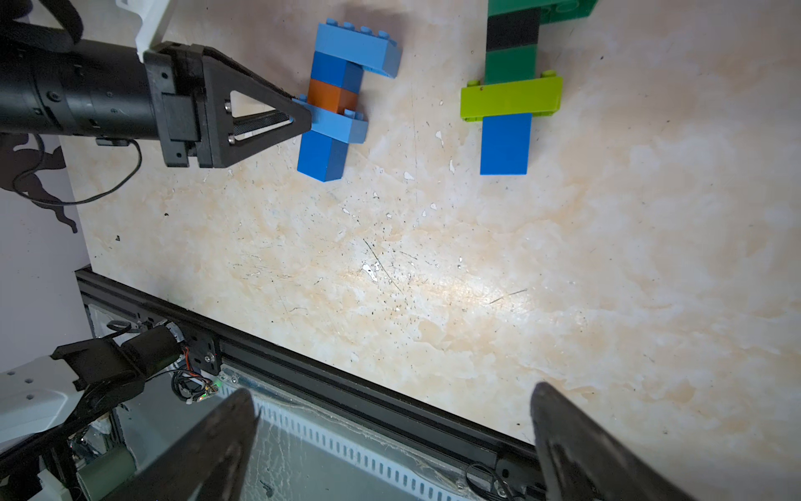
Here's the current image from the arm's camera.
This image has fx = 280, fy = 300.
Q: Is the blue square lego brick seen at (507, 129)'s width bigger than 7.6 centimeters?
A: No.
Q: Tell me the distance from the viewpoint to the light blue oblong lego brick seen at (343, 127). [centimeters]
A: About 24.2 centimeters.
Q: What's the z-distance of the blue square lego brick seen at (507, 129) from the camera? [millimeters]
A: About 196 millimeters.
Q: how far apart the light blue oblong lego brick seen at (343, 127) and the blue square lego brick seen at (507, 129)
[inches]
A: About 5.2 inches.
